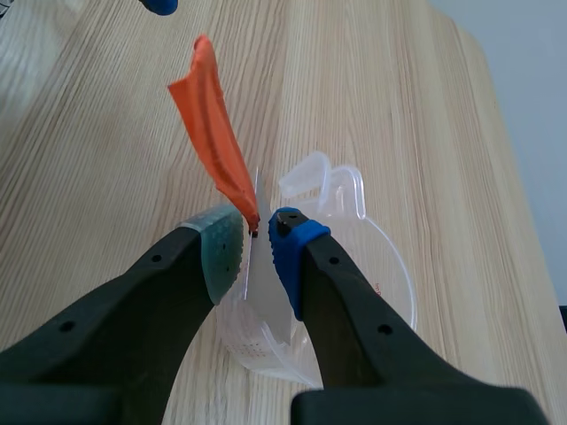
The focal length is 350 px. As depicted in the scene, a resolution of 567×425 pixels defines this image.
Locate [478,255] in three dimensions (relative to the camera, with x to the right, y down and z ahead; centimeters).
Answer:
(21.1, 5.0, 38.3)

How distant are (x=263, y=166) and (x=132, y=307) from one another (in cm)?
22.1

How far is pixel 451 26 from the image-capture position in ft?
1.992

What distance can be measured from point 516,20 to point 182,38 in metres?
0.602

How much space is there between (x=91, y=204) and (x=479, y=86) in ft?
1.967

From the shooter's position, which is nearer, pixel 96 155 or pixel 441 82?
pixel 96 155

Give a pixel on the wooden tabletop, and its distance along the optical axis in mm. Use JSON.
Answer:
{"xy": [381, 80], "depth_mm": 424}

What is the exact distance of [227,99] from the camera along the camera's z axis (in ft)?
0.960

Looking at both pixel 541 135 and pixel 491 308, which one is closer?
pixel 491 308

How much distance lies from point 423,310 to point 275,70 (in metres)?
0.264

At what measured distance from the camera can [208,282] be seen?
0.107m

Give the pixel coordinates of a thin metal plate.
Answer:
(263,287)

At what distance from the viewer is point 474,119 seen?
1.672ft

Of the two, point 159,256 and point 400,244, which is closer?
point 159,256

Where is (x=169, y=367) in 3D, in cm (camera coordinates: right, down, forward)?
(-3.1, 4.0, 8.8)

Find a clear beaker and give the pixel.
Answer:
(394, 275)

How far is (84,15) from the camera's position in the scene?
25.6cm

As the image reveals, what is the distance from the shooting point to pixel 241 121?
11.48 inches

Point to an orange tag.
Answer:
(213, 133)

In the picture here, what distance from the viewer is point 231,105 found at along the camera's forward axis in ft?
0.961

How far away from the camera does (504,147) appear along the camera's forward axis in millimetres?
525
